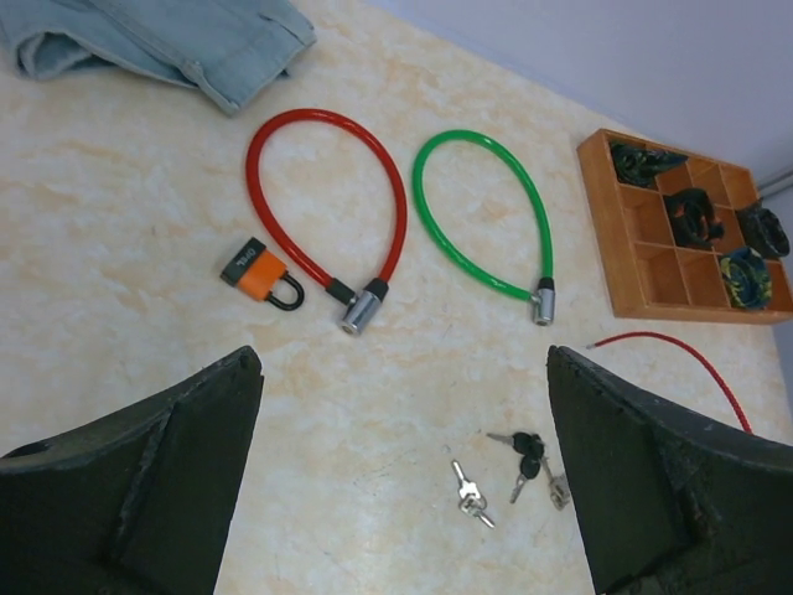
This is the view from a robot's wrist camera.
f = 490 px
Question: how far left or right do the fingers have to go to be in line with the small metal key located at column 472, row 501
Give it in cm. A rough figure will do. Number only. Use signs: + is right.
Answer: +6

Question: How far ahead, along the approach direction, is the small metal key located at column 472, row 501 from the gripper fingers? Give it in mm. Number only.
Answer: 67

